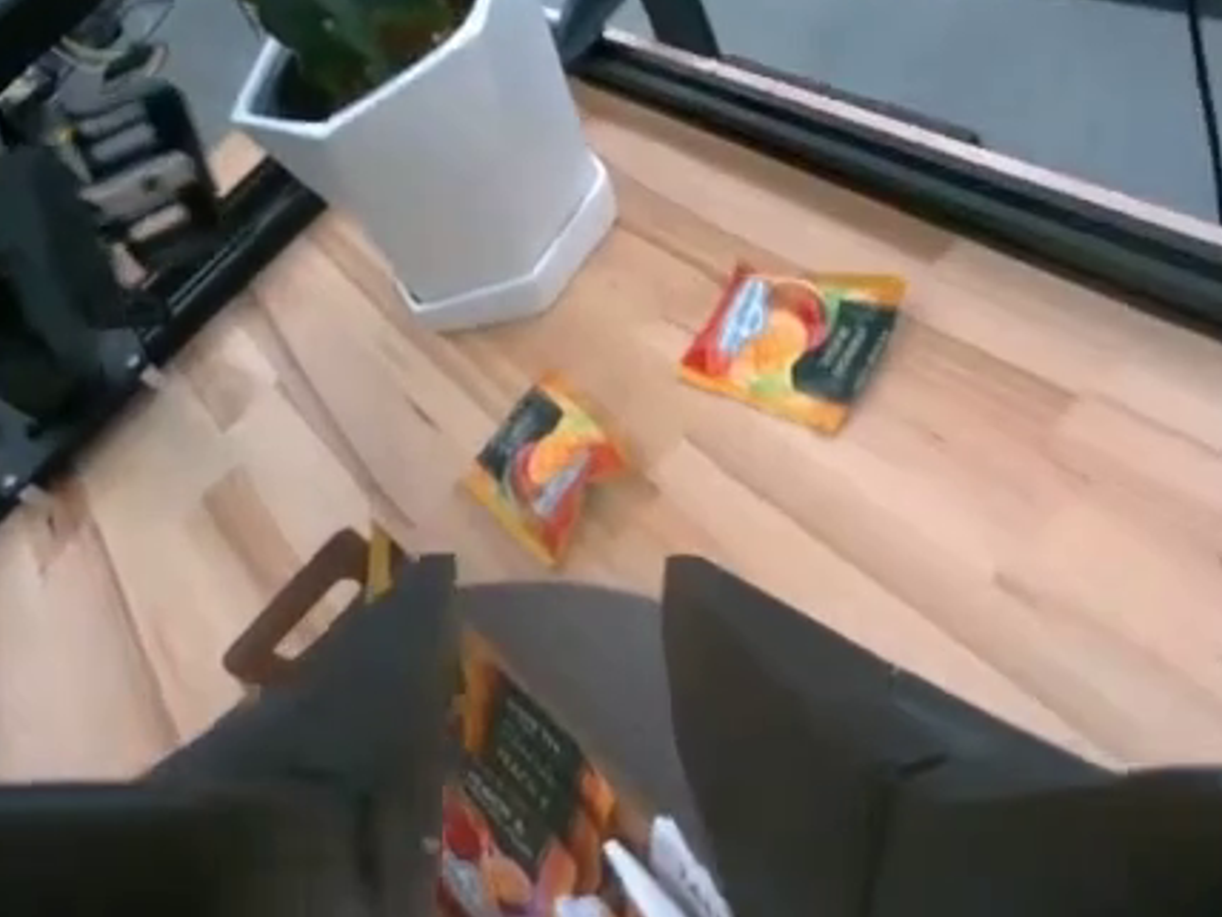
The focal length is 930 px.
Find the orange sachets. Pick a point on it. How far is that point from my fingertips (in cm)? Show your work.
Where the fingertips would meet: pixel (570, 595), depth ≈ 10.9 cm
Orange sachets: pixel (546, 461), depth ≈ 39.0 cm
Ahead = object depth - fingertip depth = 39.0 - 10.9 = 28.1 cm
Right of the fingertips ≈ 1.7 cm
Down from the fingertips ≈ -0.8 cm
Straight-line distance = √(ahead² + right² + down²) = √(28.1² + 1.7² + (-0.8)²) = 28.2 cm
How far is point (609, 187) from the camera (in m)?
0.455
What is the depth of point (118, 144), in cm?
29.4
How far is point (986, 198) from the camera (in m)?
0.348
